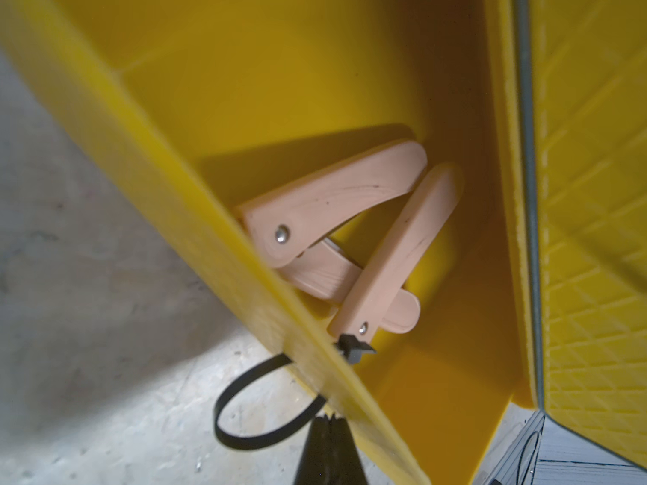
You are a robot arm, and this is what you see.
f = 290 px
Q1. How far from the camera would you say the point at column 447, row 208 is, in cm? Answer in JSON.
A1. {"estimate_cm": 12.8}

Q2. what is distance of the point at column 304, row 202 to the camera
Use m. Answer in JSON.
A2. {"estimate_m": 0.092}

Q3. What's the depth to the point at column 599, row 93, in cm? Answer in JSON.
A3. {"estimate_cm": 5.4}

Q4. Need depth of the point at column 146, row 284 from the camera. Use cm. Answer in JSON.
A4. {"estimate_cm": 9.0}

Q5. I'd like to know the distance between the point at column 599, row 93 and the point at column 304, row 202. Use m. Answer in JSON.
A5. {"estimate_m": 0.069}

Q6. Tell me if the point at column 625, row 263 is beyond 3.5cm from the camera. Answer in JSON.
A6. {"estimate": true}

